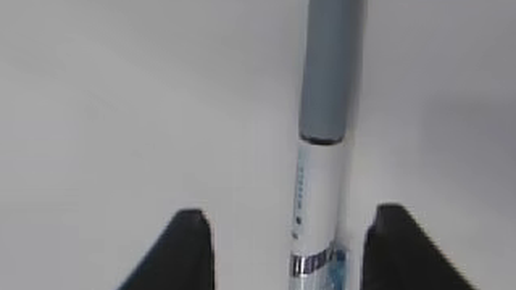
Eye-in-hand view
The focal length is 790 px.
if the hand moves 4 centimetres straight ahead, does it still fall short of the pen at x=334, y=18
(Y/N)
Y.

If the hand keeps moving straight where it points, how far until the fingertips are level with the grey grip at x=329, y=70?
~7.1 centimetres.

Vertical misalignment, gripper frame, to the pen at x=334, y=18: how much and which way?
0.7 centimetres up.

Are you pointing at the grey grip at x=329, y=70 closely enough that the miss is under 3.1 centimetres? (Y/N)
Y.

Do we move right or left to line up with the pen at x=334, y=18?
Right.

